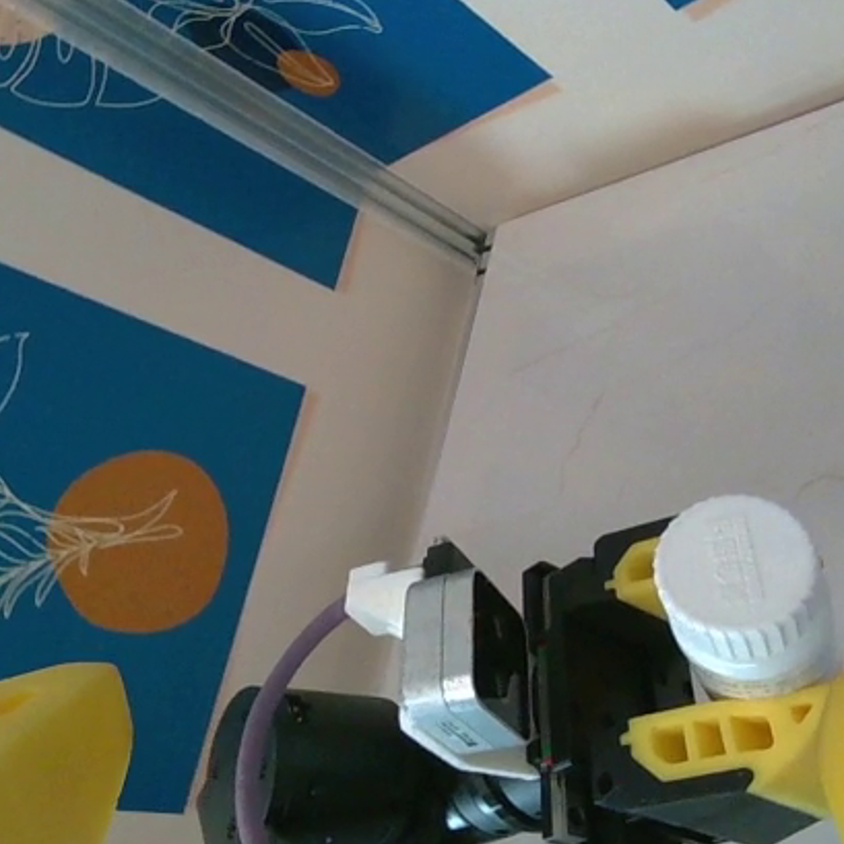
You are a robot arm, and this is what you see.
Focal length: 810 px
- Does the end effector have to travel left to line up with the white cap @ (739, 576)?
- No.
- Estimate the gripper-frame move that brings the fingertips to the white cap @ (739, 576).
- Right 6.7 centimetres; down 5.4 centimetres; forward 9.4 centimetres.
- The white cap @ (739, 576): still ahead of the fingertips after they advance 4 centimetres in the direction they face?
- Yes.
